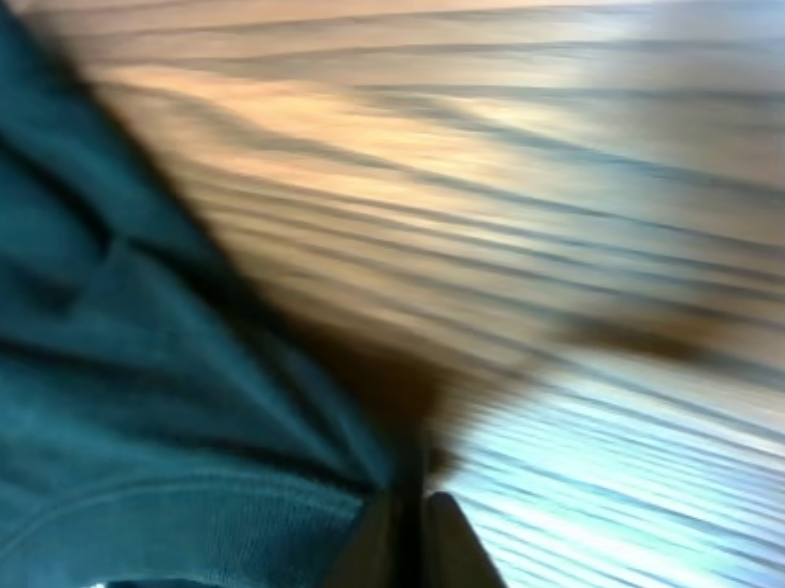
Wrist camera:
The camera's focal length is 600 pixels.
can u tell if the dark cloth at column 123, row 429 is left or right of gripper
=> Left
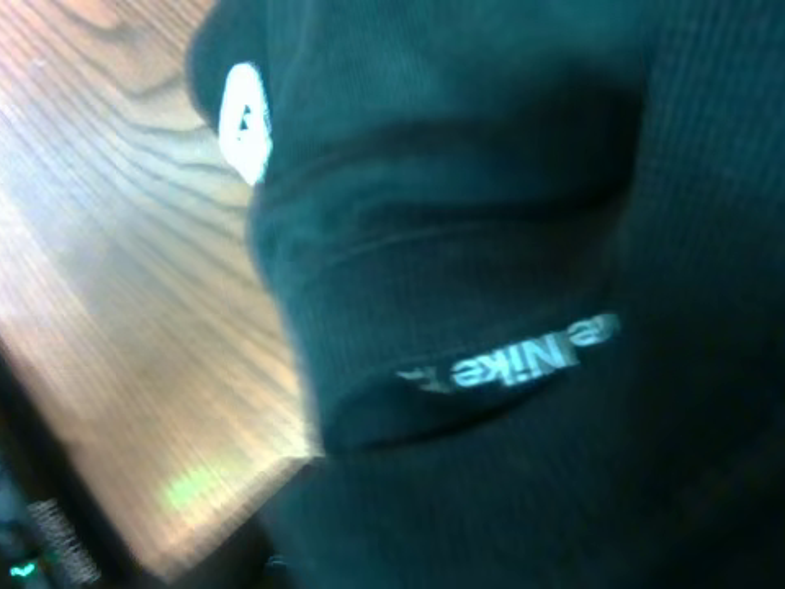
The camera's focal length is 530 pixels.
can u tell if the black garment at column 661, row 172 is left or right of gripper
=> Right
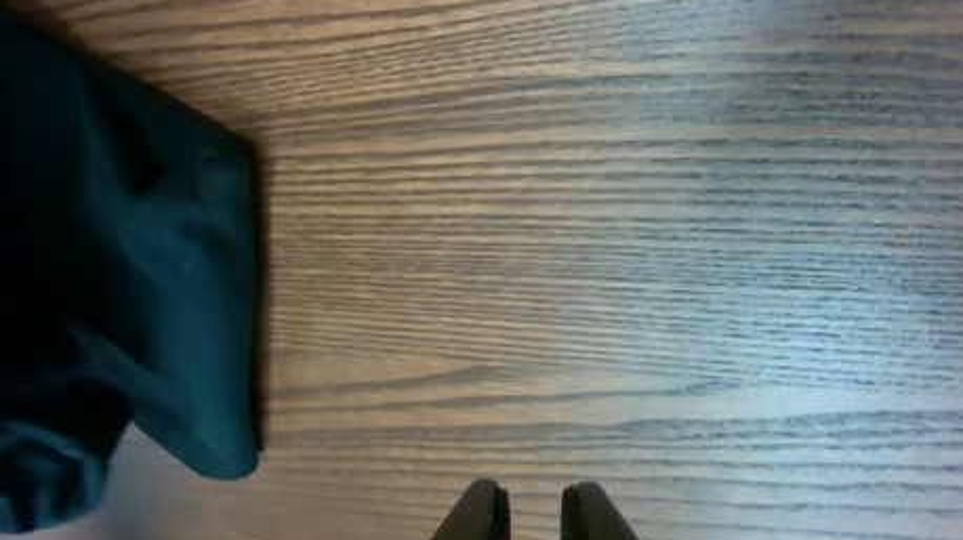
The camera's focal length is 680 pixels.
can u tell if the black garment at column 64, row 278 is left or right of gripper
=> Left
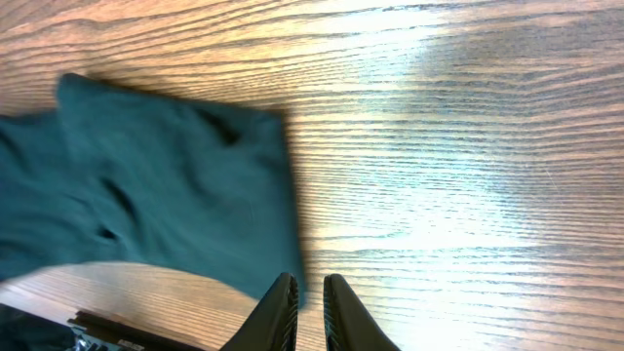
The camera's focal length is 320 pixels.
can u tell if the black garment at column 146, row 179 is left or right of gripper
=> Left
